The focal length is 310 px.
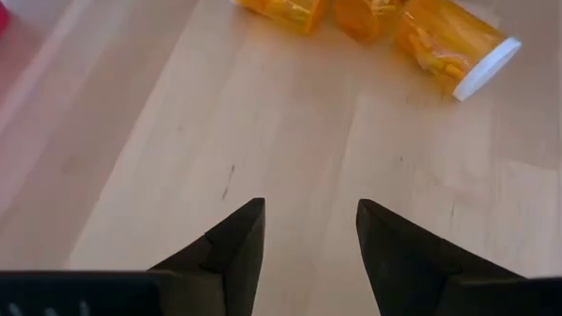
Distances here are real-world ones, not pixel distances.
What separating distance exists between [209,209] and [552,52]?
288 mm

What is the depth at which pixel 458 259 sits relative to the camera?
63 mm

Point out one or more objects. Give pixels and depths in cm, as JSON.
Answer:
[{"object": "orange bottles", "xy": [451, 41], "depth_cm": 20.1}]

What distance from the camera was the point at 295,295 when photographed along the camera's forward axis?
0.573 ft

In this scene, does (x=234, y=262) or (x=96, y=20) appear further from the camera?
(x=96, y=20)

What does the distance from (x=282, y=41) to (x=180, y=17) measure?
8.3 centimetres

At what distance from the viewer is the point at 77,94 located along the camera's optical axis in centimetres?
21.7

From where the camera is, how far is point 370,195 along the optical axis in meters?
0.20

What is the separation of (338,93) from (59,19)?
22.4cm

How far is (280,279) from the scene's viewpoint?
17.8 cm

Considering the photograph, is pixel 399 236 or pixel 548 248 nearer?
pixel 399 236

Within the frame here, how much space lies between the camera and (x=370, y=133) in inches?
8.31

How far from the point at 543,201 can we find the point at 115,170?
28.1 cm

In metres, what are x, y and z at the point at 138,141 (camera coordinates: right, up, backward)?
(-0.096, 0.011, -0.205)

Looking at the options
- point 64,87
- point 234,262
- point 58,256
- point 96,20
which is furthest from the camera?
point 96,20

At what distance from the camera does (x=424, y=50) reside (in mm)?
212

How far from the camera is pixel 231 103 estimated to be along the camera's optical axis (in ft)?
0.71

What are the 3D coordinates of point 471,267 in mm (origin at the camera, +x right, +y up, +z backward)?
(38, -22, -60)
